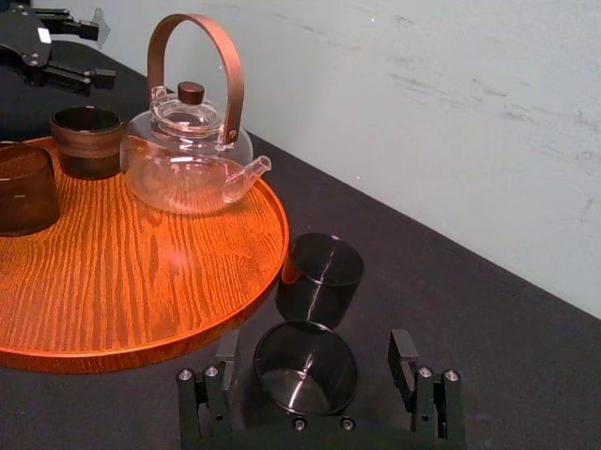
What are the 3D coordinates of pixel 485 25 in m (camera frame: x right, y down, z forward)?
(0.192, -0.216, 0.386)

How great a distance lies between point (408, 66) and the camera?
0.444 metres

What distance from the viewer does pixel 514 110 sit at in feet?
1.316

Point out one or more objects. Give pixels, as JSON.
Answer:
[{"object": "dark smoky round glass", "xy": [305, 370]}]

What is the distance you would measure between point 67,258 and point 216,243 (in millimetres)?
130

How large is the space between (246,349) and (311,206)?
230mm

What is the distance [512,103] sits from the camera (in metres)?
0.400

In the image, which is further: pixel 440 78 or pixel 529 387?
pixel 440 78

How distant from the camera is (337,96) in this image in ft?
1.676

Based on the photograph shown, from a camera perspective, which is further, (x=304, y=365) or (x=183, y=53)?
(x=183, y=53)

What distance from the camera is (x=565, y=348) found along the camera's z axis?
1.220 ft

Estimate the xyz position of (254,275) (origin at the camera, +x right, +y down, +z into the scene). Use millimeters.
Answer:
(-46, 42, 351)

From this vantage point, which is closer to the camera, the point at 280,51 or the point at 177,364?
the point at 177,364

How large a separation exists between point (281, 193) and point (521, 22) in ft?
1.044

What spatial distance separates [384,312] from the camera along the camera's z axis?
35.4 centimetres

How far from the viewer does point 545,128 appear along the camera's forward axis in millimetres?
392

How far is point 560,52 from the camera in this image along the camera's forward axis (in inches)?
14.20

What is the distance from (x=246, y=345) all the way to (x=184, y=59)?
1.828 ft
